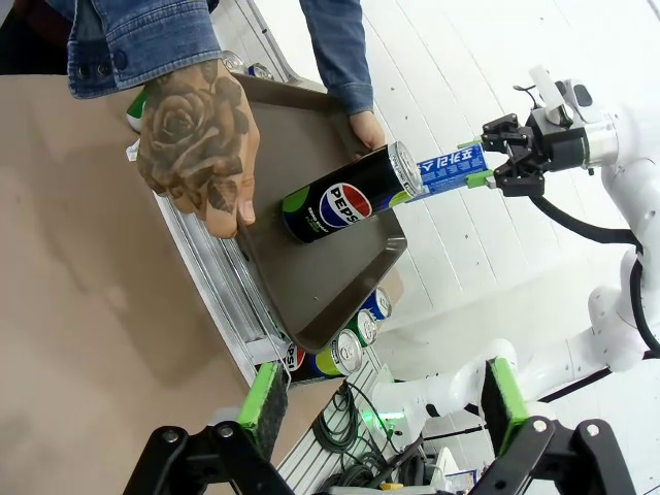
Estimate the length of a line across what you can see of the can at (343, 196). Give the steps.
Actual size ≈ 14.9 cm
Opposite edges: (286, 223), (414, 164)
Size in the image = √((414 - 286)² + (223 - 164)²) = 141 px
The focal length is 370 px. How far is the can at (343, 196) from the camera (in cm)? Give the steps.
Distance from the camera = focal length × actual size / size in the image = 370 × 14.9 / 141 = 39.1 cm
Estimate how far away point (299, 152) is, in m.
0.489
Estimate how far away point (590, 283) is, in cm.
150.4
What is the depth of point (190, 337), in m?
0.422
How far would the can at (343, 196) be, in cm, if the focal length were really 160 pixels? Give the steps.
Distance from the camera = focal length × actual size / size in the image = 160 × 14.9 / 141 = 16.9 cm
